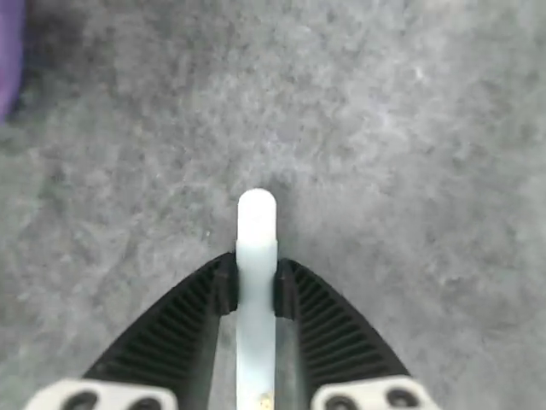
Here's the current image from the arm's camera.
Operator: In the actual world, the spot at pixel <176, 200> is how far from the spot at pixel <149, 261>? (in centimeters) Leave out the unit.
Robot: 2.3
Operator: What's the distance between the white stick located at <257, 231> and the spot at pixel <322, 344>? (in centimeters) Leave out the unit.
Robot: 4.2
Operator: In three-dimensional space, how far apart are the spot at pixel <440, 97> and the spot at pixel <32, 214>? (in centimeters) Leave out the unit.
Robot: 13.2
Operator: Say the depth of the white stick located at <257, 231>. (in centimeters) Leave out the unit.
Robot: 12.3
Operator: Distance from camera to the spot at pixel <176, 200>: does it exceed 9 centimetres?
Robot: yes
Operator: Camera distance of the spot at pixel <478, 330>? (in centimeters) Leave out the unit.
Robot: 13.4
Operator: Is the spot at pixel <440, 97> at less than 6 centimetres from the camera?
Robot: no
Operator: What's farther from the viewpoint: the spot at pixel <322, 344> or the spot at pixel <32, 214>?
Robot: spot at pixel <32, 214>
